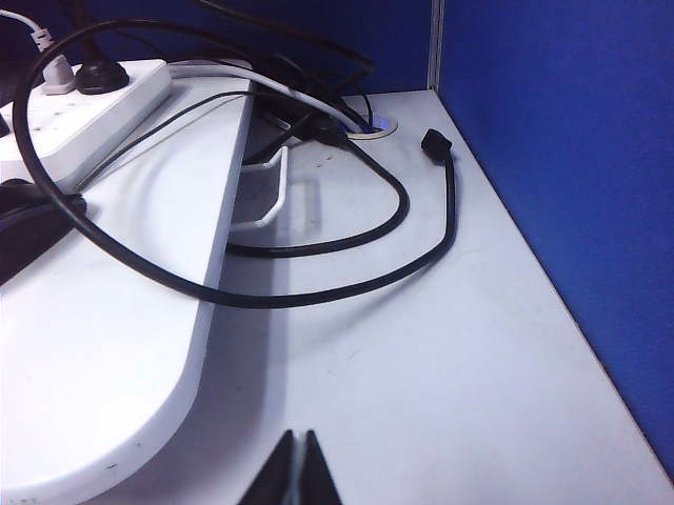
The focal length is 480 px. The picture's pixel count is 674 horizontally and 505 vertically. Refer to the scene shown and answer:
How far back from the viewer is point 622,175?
0.22 meters

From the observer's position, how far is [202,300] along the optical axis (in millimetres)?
210

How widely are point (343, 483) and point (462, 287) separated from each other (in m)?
0.14

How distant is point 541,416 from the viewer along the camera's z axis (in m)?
0.23

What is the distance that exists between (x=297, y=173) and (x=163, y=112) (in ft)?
0.39

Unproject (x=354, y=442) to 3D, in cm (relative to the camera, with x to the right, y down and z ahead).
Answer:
(0.5, 8.6, 21.6)

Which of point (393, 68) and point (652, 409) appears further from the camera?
point (393, 68)

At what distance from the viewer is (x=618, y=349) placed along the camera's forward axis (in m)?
0.23

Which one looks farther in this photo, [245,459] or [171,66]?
[171,66]

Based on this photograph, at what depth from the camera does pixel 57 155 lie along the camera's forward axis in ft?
0.92

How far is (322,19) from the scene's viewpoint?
0.51m

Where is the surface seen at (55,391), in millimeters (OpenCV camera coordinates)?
(-106, 52, 177)

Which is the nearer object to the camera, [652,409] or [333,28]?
[652,409]

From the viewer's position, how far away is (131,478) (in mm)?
205

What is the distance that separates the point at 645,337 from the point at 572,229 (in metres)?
0.07

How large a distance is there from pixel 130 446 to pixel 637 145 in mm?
230

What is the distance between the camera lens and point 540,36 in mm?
287
